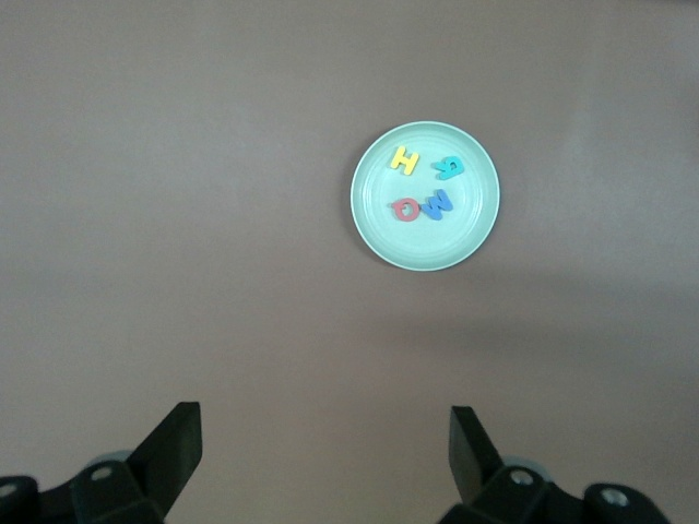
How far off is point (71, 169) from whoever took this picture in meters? 0.595 m
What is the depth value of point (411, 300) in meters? 0.614 m
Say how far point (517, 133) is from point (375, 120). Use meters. 0.196 m
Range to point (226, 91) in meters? 0.579 m
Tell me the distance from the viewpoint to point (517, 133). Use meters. 0.580 m
